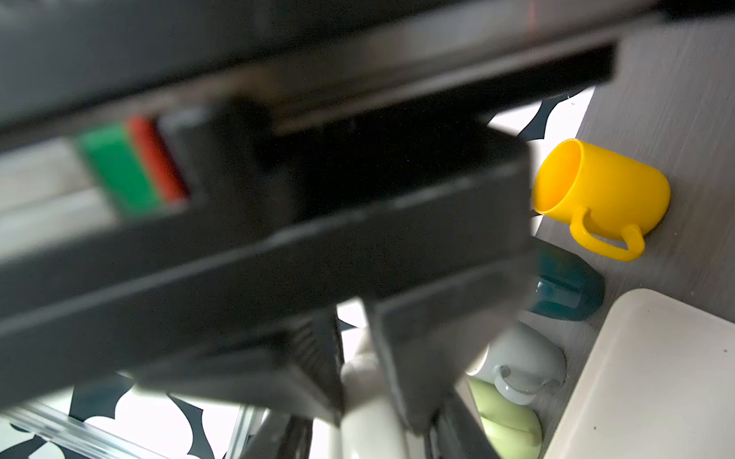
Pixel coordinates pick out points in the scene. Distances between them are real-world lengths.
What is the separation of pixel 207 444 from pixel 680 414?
810mm

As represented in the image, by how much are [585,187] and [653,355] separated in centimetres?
14.7

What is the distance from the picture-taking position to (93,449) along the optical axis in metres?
0.68

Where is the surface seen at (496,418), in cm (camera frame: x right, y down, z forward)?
(14.7, 20.0, 35.1)

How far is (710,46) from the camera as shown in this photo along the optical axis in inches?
11.65

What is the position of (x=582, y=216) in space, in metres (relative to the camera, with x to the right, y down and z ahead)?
(0.207, -0.012, 0.287)

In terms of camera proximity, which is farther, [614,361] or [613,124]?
[613,124]

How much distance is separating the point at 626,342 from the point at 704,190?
14.6 cm

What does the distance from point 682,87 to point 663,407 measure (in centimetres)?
30.4

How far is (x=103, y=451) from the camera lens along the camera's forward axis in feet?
2.23

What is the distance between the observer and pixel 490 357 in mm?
343

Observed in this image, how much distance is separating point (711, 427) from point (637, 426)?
0.06 meters

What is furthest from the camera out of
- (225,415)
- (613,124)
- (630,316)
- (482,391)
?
(225,415)

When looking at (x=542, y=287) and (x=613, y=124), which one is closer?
(x=542, y=287)

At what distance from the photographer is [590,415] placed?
30.8cm

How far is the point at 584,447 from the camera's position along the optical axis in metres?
0.30

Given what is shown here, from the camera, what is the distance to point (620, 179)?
28.3cm

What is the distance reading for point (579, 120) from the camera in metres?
0.51

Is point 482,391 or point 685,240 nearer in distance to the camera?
point 685,240

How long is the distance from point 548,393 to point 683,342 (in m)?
0.17

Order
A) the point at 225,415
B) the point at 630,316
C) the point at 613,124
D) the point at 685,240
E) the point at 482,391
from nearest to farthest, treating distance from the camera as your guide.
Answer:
the point at 685,240 → the point at 630,316 → the point at 482,391 → the point at 613,124 → the point at 225,415

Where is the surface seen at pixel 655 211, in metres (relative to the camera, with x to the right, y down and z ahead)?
(0.277, -0.017, 0.286)

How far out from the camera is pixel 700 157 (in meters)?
0.28
